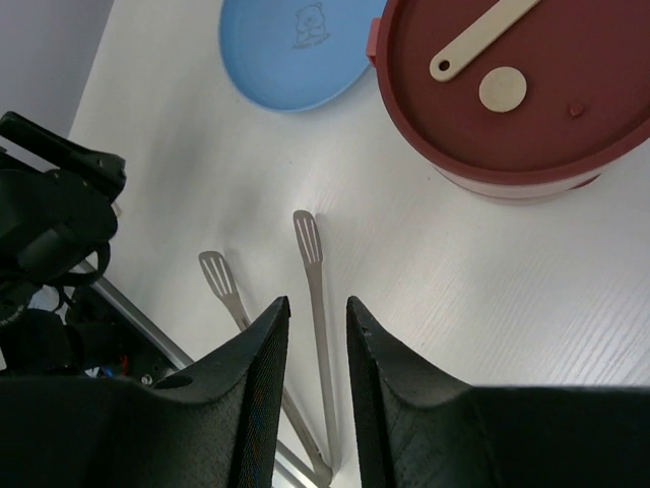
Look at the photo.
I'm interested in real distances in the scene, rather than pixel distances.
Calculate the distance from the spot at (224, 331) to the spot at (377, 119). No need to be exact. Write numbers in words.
twenty-nine centimetres
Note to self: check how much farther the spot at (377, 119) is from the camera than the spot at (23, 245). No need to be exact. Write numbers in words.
fifteen centimetres
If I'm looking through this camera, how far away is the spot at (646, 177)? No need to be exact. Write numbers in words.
thirty centimetres
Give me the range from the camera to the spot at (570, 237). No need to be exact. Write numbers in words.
thirty-two centimetres
